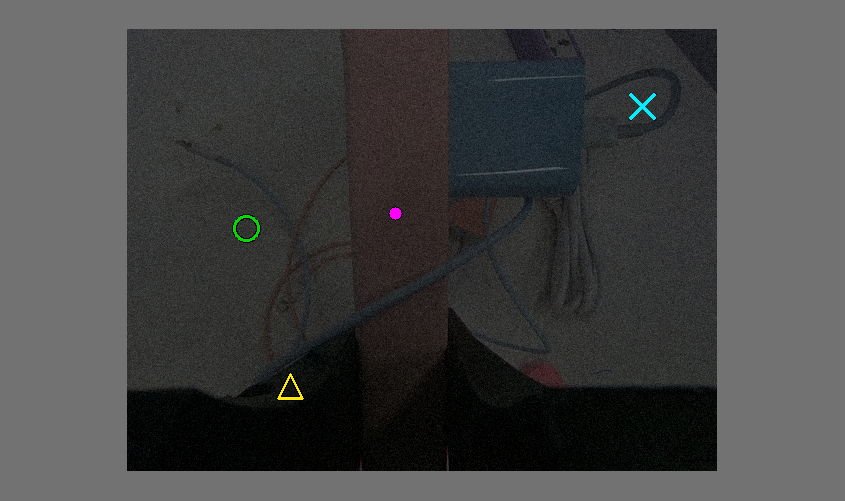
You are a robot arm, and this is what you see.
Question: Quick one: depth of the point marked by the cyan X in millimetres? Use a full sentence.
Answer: The scene depth at the point marked by the cyan X is 428 mm.

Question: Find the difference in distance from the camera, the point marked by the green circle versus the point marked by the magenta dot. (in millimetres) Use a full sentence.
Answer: With the point marked by the magenta dot set to zero depth, the point marked by the green circle sits at 148 mm.

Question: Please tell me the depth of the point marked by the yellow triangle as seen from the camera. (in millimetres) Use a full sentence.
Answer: The point marked by the yellow triangle lies at roughly 75 mm from the camera.

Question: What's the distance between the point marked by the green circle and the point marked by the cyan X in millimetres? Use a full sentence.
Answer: The actual distance between the point marked by the green circle and the point marked by the cyan X is close to 453 mm.

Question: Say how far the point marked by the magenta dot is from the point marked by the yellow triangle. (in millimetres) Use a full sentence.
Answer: As the crow flies, the point marked by the magenta dot to the point marked by the yellow triangle is 47 mm.

